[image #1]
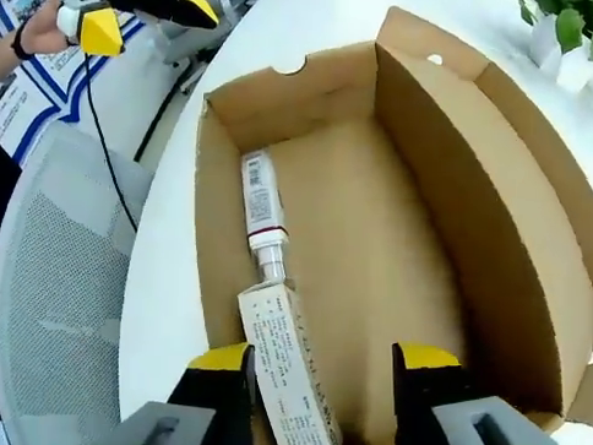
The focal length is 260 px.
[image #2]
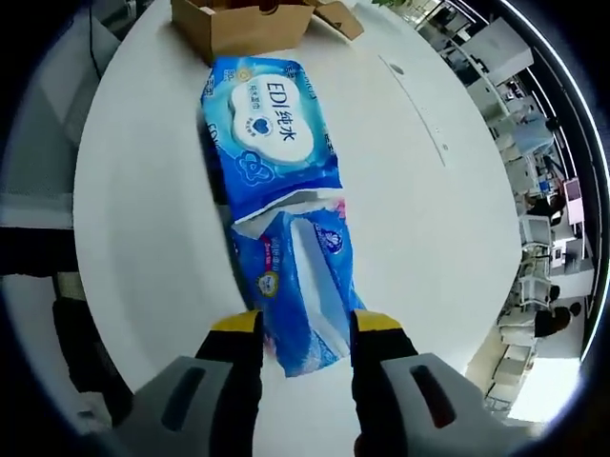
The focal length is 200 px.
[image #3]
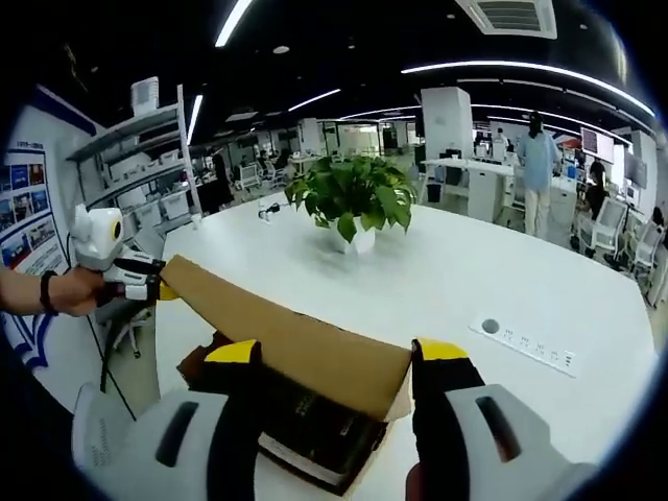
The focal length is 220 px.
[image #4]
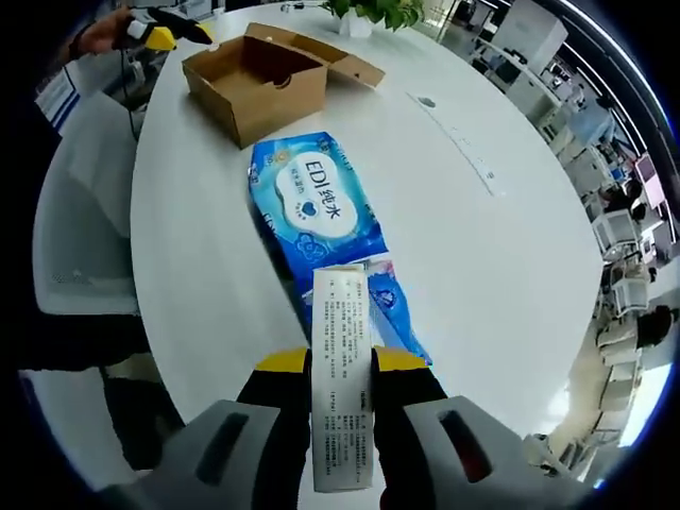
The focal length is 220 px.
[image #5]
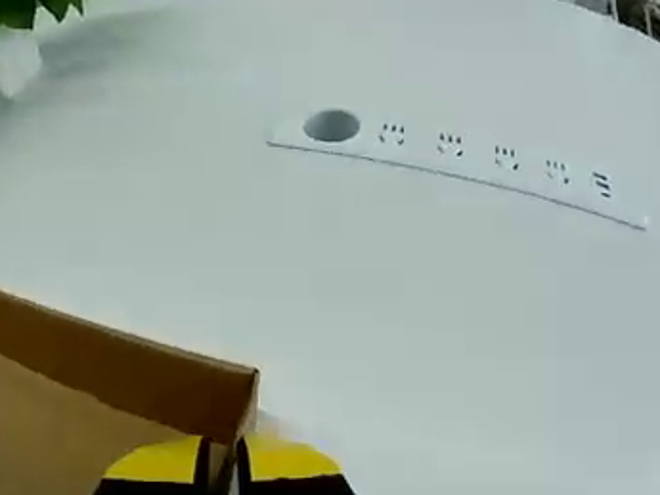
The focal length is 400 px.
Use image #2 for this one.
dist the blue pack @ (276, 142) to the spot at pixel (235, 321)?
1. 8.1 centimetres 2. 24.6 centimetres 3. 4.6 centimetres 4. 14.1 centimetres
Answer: 4
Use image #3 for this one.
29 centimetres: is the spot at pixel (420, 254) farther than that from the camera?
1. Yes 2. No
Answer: 1
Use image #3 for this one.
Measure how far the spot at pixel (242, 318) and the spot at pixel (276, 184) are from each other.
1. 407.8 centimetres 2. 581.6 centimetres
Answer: 2
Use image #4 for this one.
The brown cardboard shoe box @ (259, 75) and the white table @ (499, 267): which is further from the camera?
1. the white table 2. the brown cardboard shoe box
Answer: 2
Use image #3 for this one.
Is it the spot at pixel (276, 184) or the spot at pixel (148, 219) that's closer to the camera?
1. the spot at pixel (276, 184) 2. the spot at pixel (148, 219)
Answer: 2
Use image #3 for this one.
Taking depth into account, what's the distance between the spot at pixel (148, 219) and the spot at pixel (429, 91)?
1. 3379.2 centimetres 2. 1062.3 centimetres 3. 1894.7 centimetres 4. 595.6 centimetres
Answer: 4
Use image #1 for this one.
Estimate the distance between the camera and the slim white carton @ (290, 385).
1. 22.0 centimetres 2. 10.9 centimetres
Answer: 2
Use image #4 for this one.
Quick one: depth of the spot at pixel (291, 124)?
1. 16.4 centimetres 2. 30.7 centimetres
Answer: 2
